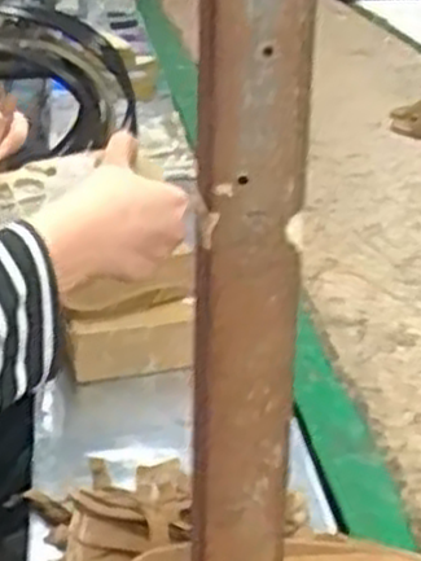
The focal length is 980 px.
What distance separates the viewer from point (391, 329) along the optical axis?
133.7 cm

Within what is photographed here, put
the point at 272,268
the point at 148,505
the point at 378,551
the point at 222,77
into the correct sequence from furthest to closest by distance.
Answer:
the point at 148,505, the point at 378,551, the point at 272,268, the point at 222,77

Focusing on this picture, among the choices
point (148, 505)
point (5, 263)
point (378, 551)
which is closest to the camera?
point (5, 263)

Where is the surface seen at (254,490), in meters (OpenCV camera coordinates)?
(0.014, 0.070, 0.336)

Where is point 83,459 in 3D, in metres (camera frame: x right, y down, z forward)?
(-0.139, 0.194, 1.074)

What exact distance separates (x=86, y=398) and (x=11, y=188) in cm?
55.6

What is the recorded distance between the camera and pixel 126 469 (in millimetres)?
1046

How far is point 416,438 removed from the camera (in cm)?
111.0

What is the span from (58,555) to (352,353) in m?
0.52

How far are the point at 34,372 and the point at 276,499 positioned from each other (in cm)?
31.8

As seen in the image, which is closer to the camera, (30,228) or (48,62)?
(30,228)

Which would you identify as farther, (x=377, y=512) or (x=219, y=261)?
(x=377, y=512)

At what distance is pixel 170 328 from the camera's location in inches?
46.75

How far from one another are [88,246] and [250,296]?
347 mm

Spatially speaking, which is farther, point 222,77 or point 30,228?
point 30,228

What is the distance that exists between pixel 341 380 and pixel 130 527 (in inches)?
16.22

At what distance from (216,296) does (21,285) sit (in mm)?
314

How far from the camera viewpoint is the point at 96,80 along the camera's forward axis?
1.33 meters

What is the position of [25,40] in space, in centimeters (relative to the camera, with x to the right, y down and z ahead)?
(-25.6, -33.1, 132.4)

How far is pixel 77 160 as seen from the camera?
0.71 metres

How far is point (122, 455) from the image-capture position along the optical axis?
42.41 inches

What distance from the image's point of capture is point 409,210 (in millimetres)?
1726

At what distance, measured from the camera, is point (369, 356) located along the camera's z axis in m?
1.29
